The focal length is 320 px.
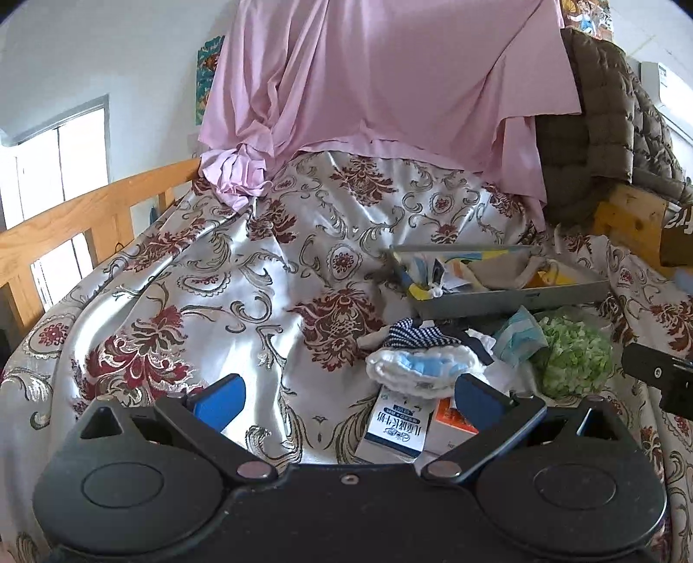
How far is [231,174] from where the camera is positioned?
770mm

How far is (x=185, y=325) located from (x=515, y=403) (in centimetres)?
29.7

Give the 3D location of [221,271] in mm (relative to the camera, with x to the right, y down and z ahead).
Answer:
(-178, -38, 423)

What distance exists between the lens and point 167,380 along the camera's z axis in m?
0.242

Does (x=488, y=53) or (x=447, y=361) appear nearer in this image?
(x=447, y=361)

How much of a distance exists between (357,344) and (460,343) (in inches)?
5.41

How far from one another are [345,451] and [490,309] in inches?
10.77

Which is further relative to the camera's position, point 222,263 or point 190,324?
point 222,263

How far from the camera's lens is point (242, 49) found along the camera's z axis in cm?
85.6

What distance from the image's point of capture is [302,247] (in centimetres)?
60.2

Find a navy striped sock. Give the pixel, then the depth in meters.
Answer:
(412, 331), 0.331 meters

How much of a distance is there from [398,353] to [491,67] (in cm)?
114.9

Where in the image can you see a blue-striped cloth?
(518, 338)

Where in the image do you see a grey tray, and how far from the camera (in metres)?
[511, 299], 0.411 metres

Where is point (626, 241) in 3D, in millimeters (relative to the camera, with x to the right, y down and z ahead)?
(700, -145, 588)

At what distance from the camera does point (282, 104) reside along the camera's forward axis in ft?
3.044

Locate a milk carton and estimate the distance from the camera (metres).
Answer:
(396, 429), 0.265 metres

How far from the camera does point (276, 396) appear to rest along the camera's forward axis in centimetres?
28.8

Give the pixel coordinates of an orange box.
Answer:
[455,418]

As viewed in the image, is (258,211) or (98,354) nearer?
(98,354)

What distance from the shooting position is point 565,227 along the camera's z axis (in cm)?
74.8

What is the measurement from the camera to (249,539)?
0.040 m

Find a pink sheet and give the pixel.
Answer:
(373, 78)
